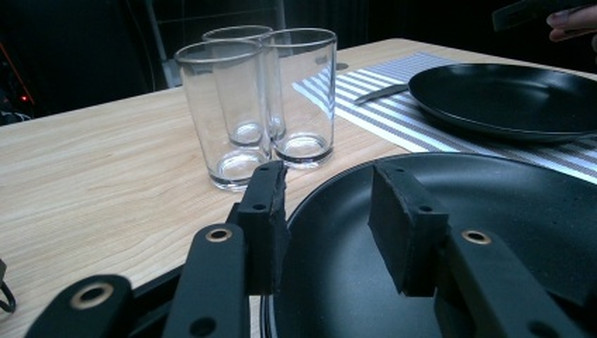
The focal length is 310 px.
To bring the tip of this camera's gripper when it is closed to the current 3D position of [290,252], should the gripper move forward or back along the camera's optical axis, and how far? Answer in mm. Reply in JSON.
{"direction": "forward", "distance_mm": 47}

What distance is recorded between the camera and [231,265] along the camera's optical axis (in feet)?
0.200

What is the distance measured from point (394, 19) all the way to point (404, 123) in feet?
4.351

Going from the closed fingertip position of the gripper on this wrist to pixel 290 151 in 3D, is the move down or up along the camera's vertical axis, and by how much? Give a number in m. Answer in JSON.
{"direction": "up", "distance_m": 0.024}

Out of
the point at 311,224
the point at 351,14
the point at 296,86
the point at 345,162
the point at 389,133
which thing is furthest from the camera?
the point at 351,14

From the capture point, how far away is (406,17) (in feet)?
4.717

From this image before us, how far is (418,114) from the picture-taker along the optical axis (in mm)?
361

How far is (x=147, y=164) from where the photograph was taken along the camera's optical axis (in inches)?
11.97

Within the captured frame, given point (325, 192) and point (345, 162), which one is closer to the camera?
point (325, 192)

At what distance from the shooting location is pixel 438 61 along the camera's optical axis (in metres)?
0.544

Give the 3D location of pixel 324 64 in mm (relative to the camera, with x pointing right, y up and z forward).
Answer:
(19, 81, 235)

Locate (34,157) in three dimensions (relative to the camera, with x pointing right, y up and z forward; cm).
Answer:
(-28.7, 1.4, 32.8)

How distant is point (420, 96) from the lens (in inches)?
14.15

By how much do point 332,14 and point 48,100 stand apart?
1918 mm

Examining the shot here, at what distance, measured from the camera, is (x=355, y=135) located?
0.329 m

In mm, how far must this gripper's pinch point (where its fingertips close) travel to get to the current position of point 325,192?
85

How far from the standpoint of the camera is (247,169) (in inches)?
9.85

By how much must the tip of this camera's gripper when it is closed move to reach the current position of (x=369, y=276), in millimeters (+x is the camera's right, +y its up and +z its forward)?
(30, -53, 60)

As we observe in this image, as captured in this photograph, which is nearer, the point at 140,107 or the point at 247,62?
the point at 247,62

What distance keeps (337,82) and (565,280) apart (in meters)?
0.377

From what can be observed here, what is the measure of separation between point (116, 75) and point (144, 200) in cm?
149.7

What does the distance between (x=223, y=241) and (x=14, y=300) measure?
19.8 cm

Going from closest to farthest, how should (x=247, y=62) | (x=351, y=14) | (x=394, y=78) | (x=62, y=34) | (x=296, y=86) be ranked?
(x=247, y=62)
(x=296, y=86)
(x=394, y=78)
(x=62, y=34)
(x=351, y=14)

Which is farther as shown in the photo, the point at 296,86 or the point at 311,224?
the point at 296,86

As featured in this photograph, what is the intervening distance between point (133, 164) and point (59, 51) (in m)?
1.592

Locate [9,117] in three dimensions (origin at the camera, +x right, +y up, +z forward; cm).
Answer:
(-127.8, 23.1, 133.8)

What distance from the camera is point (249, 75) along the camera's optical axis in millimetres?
212
